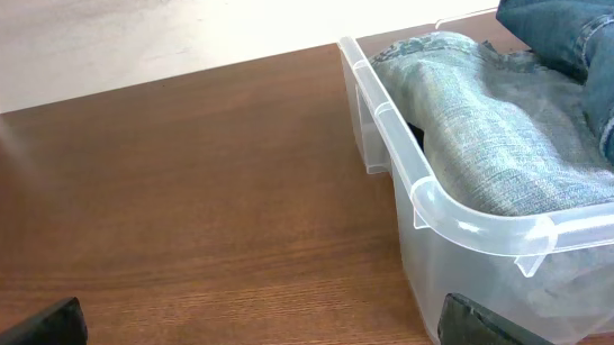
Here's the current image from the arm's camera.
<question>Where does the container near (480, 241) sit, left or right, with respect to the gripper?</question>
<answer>right</answer>
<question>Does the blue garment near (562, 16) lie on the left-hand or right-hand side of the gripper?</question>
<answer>right</answer>
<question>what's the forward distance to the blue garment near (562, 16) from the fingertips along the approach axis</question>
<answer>6.7 inches</answer>
